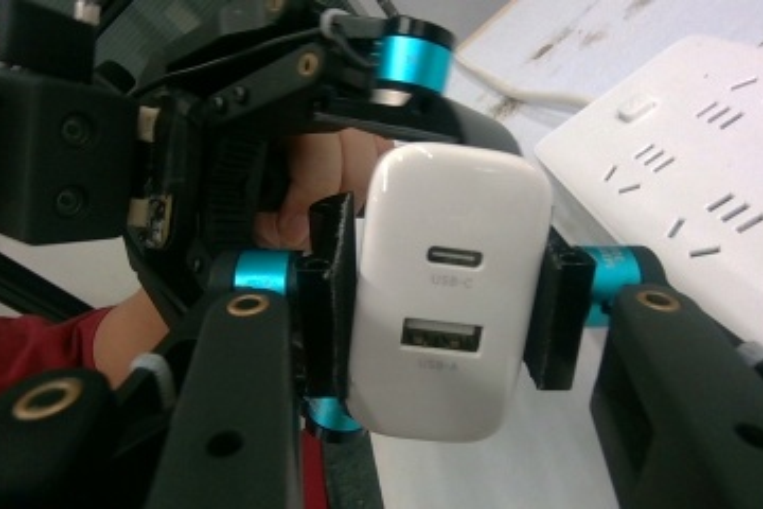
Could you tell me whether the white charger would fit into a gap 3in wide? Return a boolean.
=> True
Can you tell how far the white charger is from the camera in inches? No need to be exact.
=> 3
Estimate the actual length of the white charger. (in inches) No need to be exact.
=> 2
